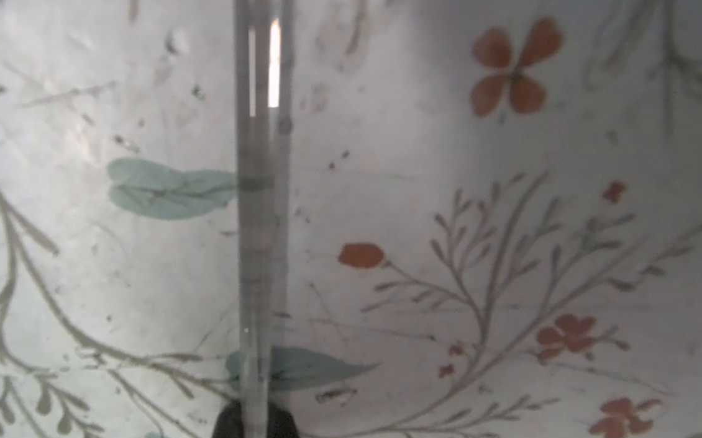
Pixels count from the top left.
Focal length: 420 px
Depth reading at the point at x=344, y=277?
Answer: Approx. 80 mm
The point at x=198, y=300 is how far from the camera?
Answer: Approx. 75 mm
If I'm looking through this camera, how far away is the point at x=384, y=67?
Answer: Approx. 62 mm
